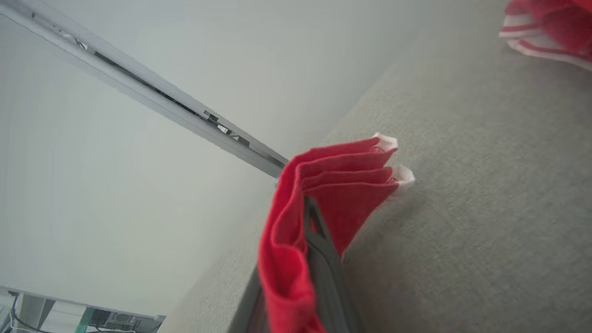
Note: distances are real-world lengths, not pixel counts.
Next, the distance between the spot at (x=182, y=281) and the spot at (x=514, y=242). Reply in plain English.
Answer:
It's about 1.104 meters.
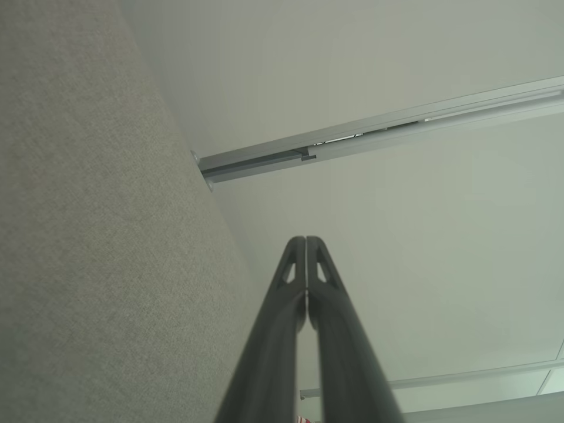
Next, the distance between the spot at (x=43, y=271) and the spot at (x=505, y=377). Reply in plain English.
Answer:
It's about 1.466 meters.
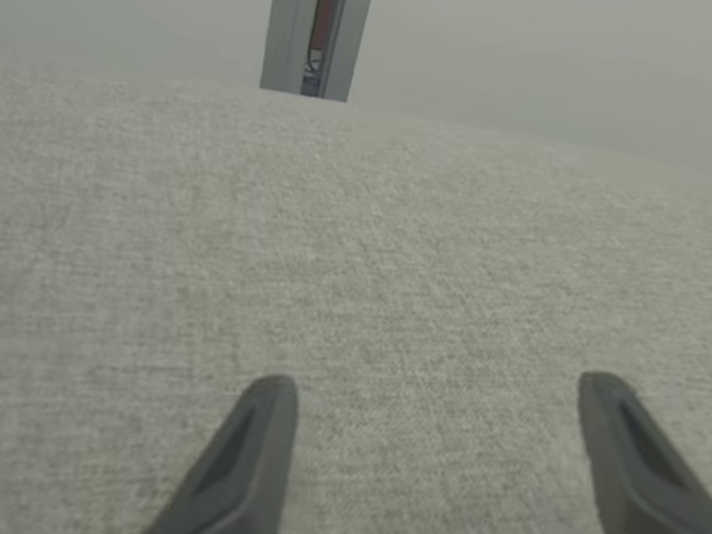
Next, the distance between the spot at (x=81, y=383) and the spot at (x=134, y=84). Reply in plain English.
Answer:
It's about 0.144 meters.
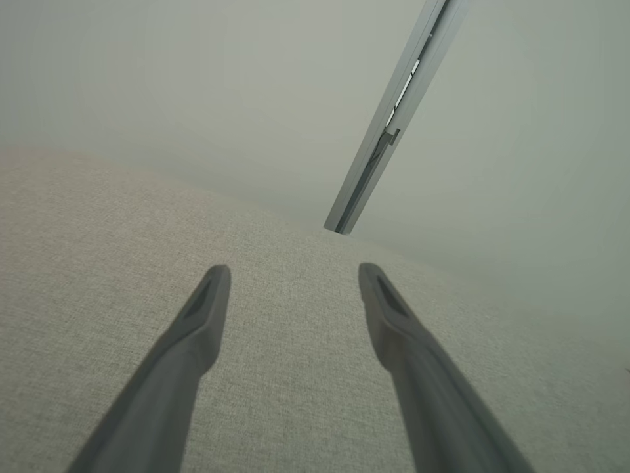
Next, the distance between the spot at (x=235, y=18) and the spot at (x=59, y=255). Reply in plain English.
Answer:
It's about 0.544 meters.
